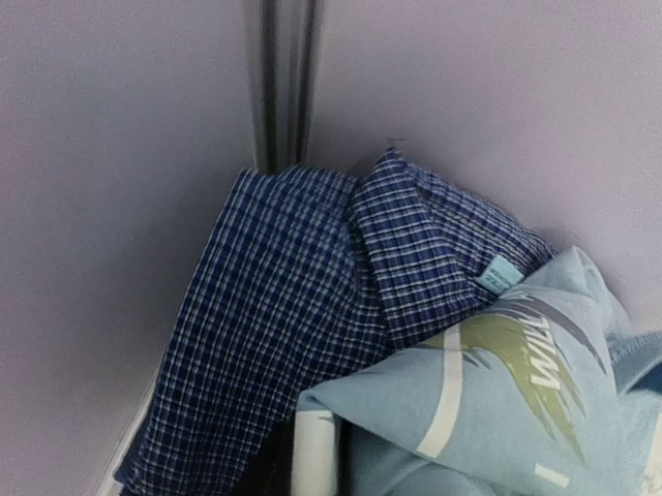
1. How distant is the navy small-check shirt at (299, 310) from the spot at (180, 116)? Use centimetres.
11.1 centimetres
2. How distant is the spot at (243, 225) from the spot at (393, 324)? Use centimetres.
7.9 centimetres
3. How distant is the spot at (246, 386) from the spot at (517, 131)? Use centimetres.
17.9 centimetres
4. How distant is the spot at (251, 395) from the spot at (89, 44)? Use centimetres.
14.9 centimetres
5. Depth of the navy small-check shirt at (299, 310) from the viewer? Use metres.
0.150 metres
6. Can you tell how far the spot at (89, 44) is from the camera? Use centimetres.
8.0 centimetres
